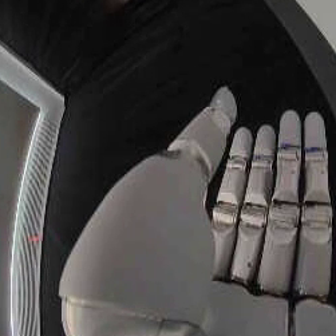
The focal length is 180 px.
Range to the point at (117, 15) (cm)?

123.4 cm

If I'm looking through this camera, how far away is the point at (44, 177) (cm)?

177.5 cm

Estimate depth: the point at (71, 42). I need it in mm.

1446 mm

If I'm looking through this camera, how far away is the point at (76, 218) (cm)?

127.1 cm

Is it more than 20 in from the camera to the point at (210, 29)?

Yes

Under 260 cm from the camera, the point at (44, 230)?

Yes

